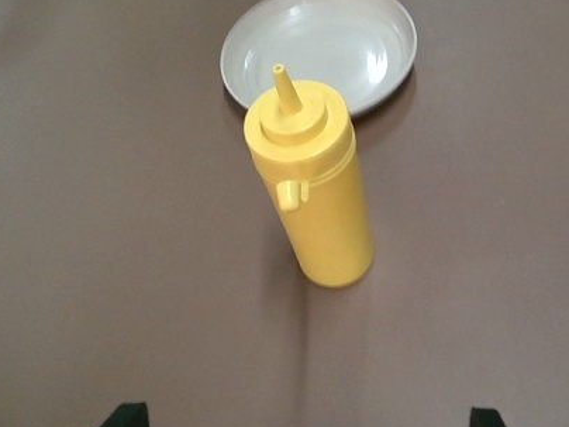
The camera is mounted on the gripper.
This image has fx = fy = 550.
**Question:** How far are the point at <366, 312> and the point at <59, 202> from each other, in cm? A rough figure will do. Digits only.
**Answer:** 32

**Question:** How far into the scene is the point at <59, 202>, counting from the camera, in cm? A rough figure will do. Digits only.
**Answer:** 54

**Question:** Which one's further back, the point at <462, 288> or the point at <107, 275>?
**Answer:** point at <107, 275>

